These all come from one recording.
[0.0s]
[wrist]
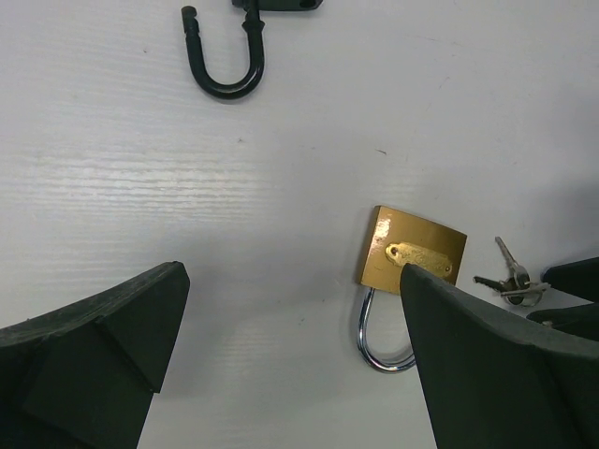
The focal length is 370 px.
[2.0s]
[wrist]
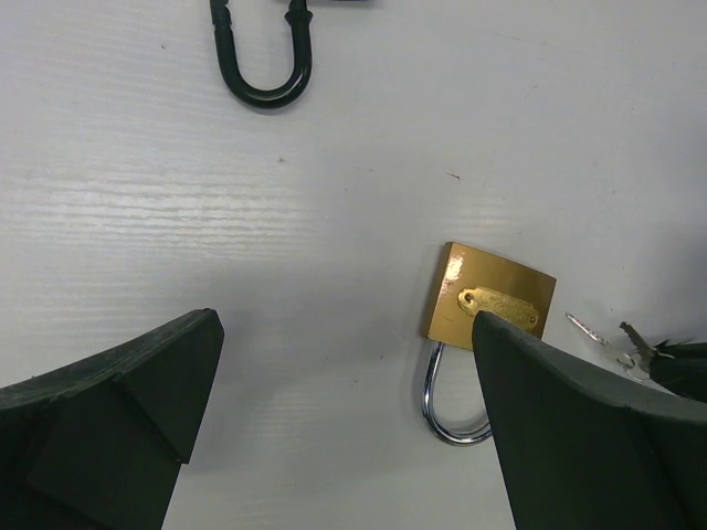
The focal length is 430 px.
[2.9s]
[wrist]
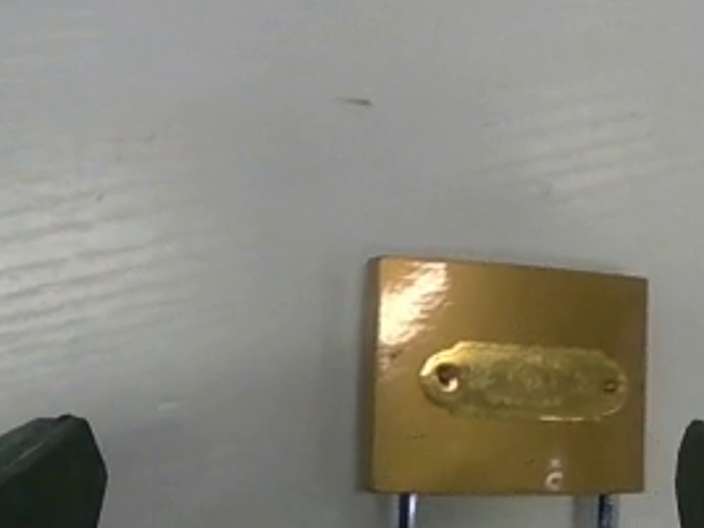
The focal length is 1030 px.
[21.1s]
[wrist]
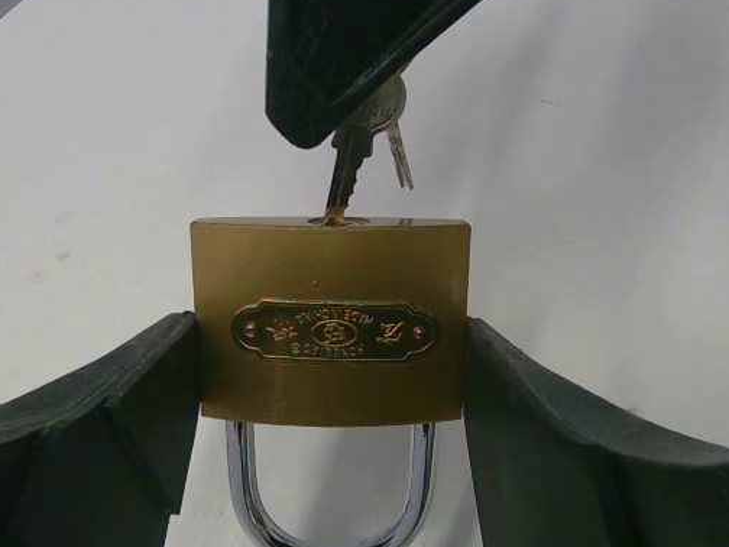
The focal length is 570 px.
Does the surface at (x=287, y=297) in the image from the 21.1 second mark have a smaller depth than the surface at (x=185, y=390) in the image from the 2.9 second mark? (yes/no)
yes
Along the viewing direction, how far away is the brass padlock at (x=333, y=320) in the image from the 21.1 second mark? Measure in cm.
13.5 centimetres
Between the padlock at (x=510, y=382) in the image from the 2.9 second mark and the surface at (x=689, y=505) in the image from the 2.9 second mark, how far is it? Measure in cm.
8.7 centimetres
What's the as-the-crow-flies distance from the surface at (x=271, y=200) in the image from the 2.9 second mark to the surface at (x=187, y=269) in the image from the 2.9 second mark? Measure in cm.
2.4 centimetres
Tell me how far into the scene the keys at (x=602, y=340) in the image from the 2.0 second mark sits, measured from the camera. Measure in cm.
25.7 centimetres
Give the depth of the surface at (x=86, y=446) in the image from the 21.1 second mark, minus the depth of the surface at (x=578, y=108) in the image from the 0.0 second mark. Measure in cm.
-20.3 centimetres
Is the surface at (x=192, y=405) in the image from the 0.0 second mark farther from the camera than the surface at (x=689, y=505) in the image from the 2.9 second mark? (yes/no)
yes
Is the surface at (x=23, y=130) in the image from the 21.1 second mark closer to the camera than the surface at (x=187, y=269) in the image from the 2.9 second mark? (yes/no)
no
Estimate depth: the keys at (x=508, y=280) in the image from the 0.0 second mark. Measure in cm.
26.2 centimetres
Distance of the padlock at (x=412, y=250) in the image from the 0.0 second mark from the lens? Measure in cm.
22.5 centimetres
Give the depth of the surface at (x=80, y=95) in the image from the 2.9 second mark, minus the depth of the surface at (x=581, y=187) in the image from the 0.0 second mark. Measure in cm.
-6.5 centimetres
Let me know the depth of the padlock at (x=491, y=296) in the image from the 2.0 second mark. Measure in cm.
21.7 centimetres
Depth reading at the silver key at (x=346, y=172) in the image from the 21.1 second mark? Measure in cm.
13.9 centimetres
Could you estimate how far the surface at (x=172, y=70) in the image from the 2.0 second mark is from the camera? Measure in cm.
19.0 centimetres
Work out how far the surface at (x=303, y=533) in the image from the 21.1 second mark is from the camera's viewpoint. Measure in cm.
21.0 centimetres
